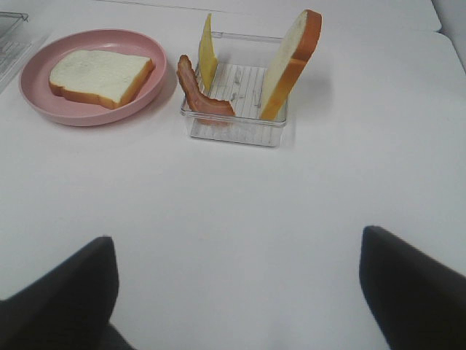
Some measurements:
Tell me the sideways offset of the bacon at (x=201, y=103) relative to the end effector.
left 0.03 metres
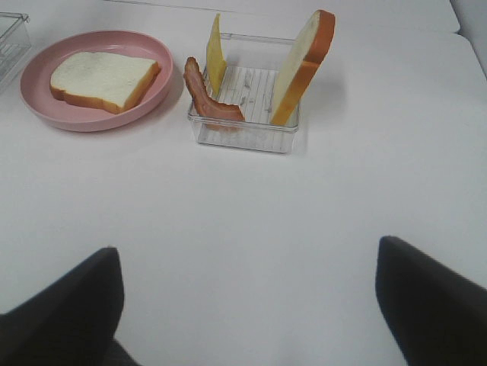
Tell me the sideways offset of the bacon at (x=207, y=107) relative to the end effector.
left 0.04 metres
